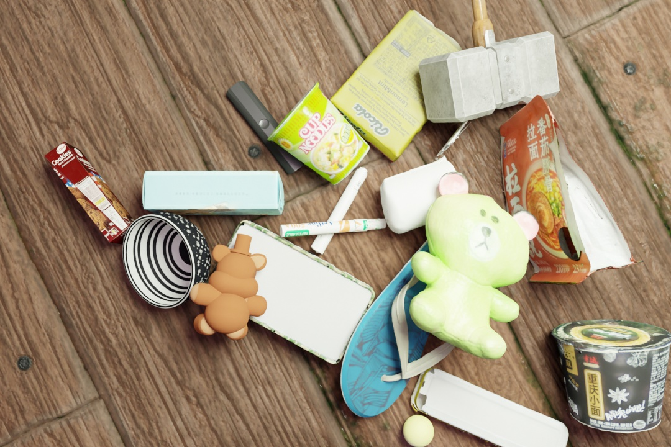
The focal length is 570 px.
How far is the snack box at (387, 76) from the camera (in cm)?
78.4
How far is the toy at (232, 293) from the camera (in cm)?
70.4
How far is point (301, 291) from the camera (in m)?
0.73
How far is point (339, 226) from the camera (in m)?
0.75
